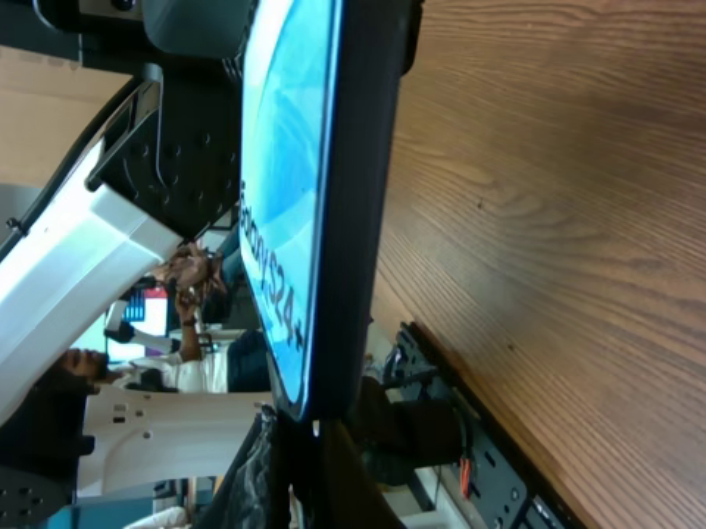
> So how far away from us is point x=556, y=321 in this picture, in cm?
That's 40.9 cm.
> point x=55, y=105 vs point x=33, y=284, which is further away
Point x=55, y=105 is deeper.
> Is it point x=550, y=53 or point x=116, y=116 that's farther from the camera?
It's point x=550, y=53.
